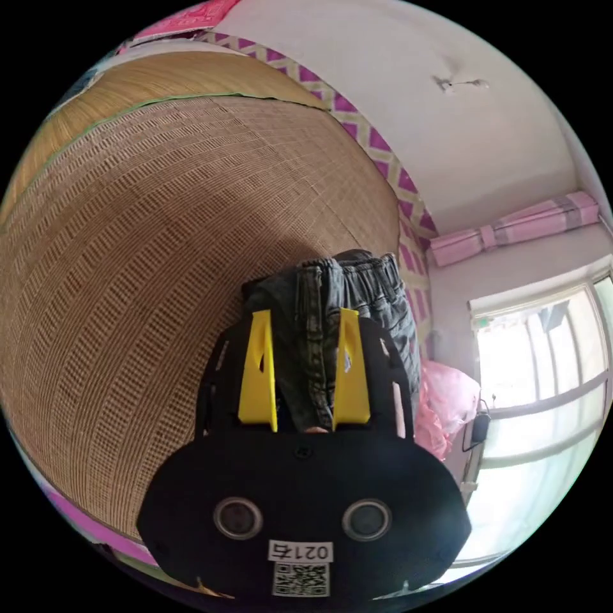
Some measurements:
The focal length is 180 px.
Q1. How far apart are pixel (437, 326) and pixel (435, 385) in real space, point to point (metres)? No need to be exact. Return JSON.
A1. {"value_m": 0.9}

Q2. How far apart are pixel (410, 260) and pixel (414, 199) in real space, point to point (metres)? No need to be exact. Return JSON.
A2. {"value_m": 0.9}

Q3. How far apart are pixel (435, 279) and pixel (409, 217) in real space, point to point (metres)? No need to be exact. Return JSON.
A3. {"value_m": 0.7}

